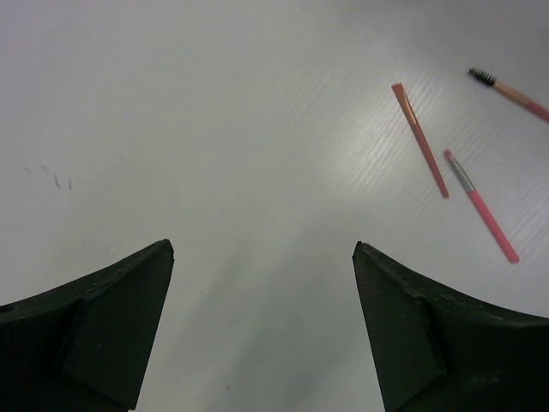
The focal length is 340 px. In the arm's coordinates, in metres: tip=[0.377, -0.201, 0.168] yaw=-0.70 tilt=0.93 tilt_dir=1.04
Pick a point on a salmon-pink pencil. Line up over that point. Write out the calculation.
Salmon-pink pencil: at (419, 137)
Spot straight below the gripper: (310, 233)
Gap right in the image ≈ 0.094 m
Gap up in the image ≈ 0.081 m
Image right, in the arm's axes = (cos(yaw), sin(yaw)) = (cos(-0.70), sin(-0.70)) = (0.765, -0.644)
Image up, in the arm's axes = (-sin(yaw), cos(yaw)) = (0.644, 0.765)
Move = gap right × image right + gap up × image up = 0.094 × (0.765, -0.644) + 0.081 × (0.644, 0.765) = (0.124, 0.001) m
Target = tip + move = (0.377, -0.201) + (0.124, 0.001) = (0.501, -0.200) m
Length of the move = √(0.124² + 0.001²) = 0.124 m
Lined up before the move (within 0.02 m)? 0.124 ≥ 0.02, so no
